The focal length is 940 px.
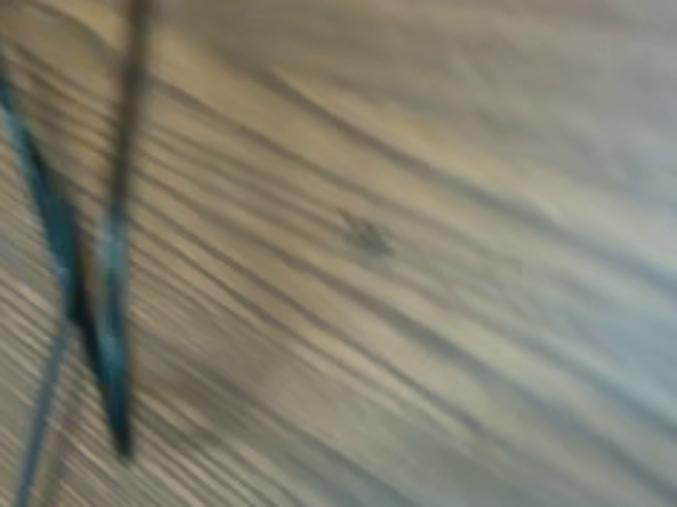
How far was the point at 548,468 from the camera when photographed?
0.19 m

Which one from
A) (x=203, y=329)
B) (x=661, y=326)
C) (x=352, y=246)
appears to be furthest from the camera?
(x=203, y=329)

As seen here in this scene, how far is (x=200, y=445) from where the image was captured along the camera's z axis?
9.05 inches

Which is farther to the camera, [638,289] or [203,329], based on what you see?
[203,329]

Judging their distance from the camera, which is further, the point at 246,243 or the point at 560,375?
the point at 246,243

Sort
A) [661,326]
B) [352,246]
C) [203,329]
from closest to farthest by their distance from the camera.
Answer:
[661,326], [352,246], [203,329]

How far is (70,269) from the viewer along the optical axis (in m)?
0.25

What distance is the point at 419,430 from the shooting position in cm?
20.1

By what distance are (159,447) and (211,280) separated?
46 millimetres

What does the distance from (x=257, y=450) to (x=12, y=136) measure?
0.12 metres

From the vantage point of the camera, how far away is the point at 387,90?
0.679 feet

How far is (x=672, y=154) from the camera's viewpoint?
18.0 cm

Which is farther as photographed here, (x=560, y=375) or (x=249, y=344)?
(x=249, y=344)

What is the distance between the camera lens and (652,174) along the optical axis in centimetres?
18.1

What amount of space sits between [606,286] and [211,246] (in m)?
0.09

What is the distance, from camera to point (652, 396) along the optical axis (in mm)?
180

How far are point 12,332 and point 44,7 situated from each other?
9.5 cm

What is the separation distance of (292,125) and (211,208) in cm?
3.0

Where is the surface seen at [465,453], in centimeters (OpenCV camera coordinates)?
(2.5, 4.1, 19.7)

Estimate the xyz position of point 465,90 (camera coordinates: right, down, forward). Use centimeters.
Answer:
(2.4, -3.2, 19.9)

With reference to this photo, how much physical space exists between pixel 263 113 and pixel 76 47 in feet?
0.22

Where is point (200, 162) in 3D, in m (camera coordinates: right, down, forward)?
(-0.035, -0.023, 0.232)

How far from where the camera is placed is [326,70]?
0.21 metres
